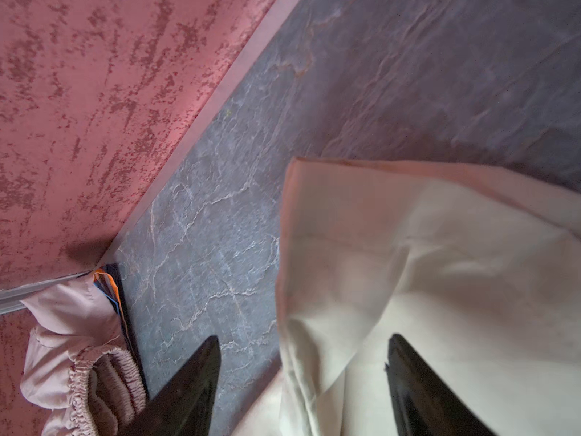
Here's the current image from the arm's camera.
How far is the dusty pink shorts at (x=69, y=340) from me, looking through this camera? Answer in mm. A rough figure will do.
around 364 millimetres

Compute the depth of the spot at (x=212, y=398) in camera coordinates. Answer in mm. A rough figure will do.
around 89 millimetres

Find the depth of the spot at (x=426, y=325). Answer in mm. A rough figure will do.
around 103 millimetres

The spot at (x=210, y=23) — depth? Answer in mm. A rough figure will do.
around 165 millimetres

